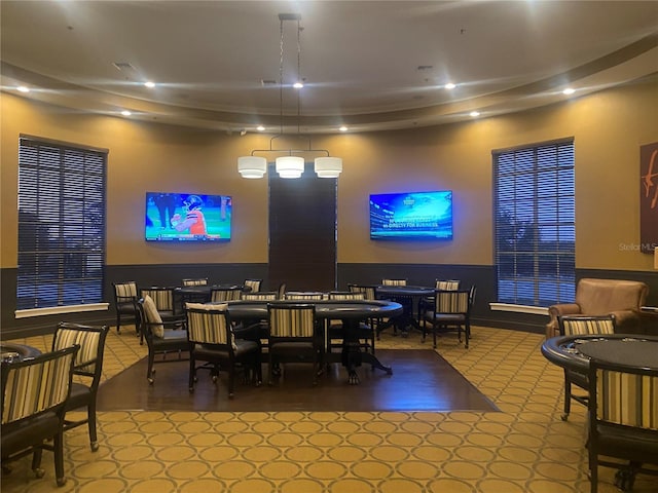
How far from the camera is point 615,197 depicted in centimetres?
705

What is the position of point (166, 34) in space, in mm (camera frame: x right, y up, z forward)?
(-2084, 2715, 5984)

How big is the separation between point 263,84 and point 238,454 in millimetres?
6359

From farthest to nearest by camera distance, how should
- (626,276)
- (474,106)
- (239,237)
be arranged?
(239,237), (474,106), (626,276)

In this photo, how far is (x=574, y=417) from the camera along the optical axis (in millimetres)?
3990

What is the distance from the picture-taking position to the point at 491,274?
8758mm

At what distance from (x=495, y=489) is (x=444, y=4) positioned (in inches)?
190

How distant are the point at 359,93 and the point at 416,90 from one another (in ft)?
3.39

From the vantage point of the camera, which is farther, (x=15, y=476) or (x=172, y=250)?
(x=172, y=250)

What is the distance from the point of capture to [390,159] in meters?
9.84

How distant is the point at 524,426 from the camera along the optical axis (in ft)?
12.5

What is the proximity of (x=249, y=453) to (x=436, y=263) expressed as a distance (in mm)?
6773

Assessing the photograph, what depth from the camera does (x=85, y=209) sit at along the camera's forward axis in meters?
8.55

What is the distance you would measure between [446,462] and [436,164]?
715 centimetres

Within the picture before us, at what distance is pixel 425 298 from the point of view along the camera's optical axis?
7.62 m

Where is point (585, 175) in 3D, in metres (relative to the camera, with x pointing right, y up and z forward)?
(4.09, 1.14, 7.46)

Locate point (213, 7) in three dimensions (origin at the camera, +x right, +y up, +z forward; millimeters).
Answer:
(-1312, 2712, 5309)

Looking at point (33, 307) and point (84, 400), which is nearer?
point (84, 400)

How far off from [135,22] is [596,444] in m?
6.21

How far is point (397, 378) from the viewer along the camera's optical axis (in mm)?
5277

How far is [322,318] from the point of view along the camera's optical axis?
195 inches

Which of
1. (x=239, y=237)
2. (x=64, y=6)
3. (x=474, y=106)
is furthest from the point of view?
(x=239, y=237)

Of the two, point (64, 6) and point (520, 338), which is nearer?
point (64, 6)
